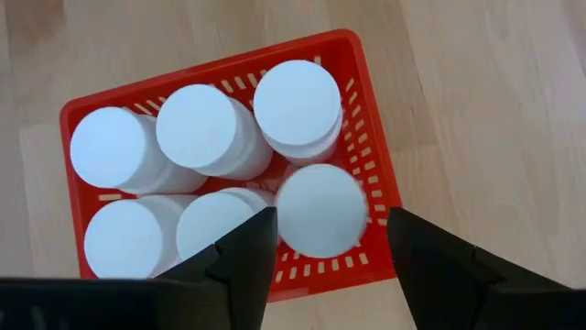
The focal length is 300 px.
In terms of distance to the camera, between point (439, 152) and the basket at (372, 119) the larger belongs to point (439, 152).
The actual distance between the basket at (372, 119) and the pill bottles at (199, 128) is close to 7.1 cm.
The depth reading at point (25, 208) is 19.7 cm.
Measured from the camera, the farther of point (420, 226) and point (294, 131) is point (294, 131).
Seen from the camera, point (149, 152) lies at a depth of 12.3 cm.
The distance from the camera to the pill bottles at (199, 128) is 11.9 cm.
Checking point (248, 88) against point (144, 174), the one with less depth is point (144, 174).
